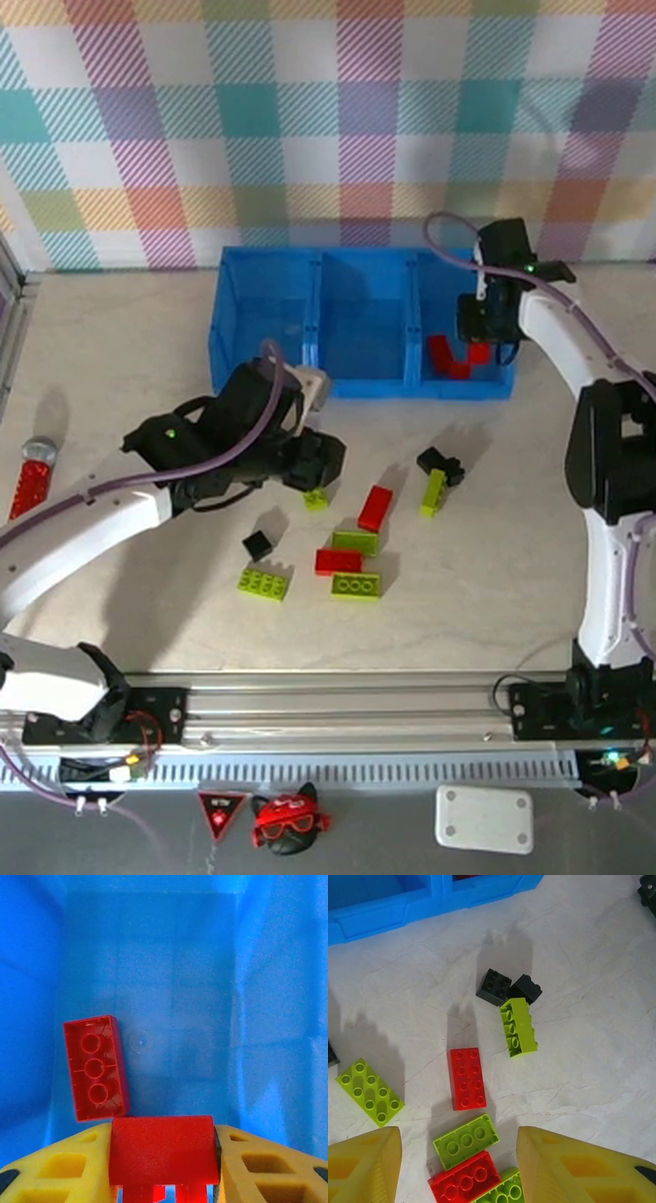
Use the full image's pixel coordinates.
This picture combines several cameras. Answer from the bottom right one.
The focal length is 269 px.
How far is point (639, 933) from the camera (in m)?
0.43
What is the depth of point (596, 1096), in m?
0.34
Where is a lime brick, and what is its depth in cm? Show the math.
Location: (464, 1139)
Endpoints: (438, 1156), (494, 1126)
Size in pixels = √((494 − 438)² + (1156 − 1126)²) = 64 px
Physical size ≈ 6.4 cm
Distance = focal length × physical size ÷ size in pixels = 269 × 6.4 ÷ 64 = 26.9 cm
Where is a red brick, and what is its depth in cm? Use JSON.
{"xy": [465, 1178], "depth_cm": 25.4}
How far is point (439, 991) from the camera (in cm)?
31.6
